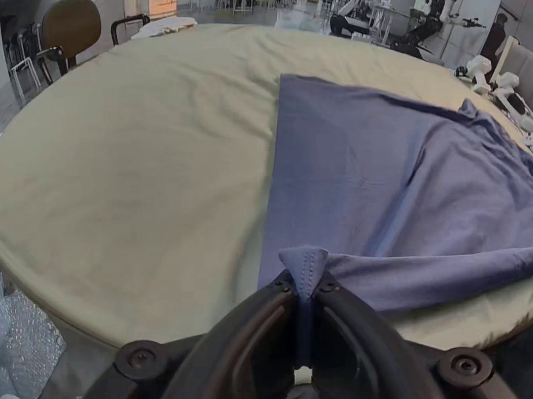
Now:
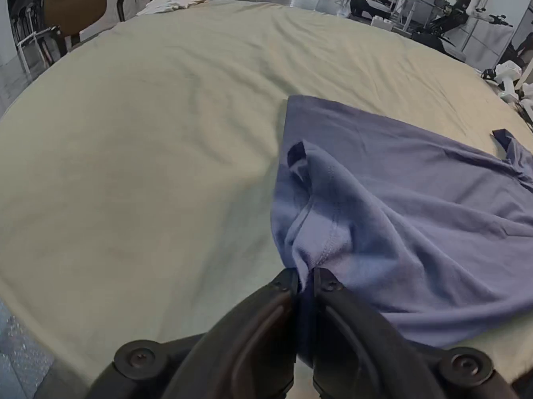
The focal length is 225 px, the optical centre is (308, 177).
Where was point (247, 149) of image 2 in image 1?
[237, 128]
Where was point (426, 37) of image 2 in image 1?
[403, 47]
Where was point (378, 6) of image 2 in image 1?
[356, 23]
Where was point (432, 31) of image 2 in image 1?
[409, 41]
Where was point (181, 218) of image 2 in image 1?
[183, 175]
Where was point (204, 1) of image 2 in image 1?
[192, 25]
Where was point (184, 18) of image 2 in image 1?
[176, 39]
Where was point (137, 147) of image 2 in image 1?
[146, 132]
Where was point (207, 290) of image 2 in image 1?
[202, 223]
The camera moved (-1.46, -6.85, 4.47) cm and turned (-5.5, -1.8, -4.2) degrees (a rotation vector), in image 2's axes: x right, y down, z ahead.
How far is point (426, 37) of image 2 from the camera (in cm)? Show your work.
Same point in image 1: (403, 47)
Lens distortion: too large to triangulate
Estimated depth ≈ 202.3 cm
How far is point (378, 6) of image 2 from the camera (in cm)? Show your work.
Same point in image 1: (356, 23)
Lens distortion: too large to triangulate
Estimated depth ≈ 287.7 cm
